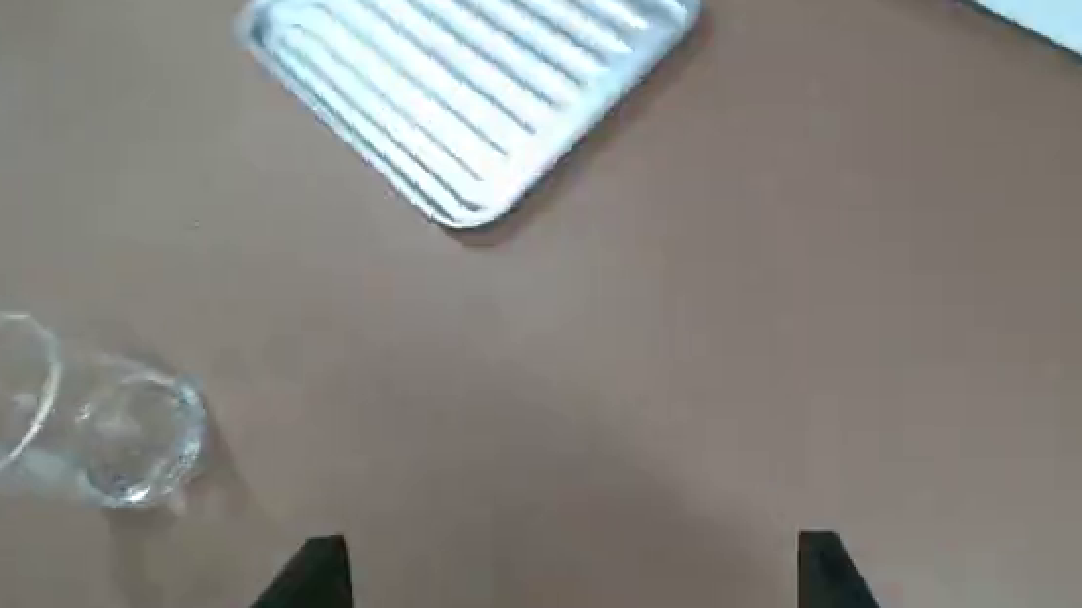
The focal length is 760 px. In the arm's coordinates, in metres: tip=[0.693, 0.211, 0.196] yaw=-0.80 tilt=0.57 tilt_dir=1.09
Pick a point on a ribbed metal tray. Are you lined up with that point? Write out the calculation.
Ribbed metal tray: at (465, 26)
Where the gripper would land: (693, 574)
Offset right in the picture ≈ -0.127 m
Offset up in the picture ≈ 0.317 m
Picture right, in the arm's axes = (cos(yaw), sin(yaw)) = (cos(-0.80), sin(-0.80)) = (0.697, -0.717)
Picture up, in the arm's axes = (-sin(yaw), cos(yaw)) = (0.717, 0.697)
Move = offset right × picture right + offset up × picture up = -0.127 × (0.697, -0.717) + 0.317 × (0.717, 0.697) = (0.139, 0.312) m
New position = tip + move = (0.693, 0.211) + (0.139, 0.312) = (0.832, 0.523) m
Distance to move = √(0.139² + 0.312²) = 0.342 m
Lined up (within 0.02 m)? 0.342 ≥ 0.02, so no
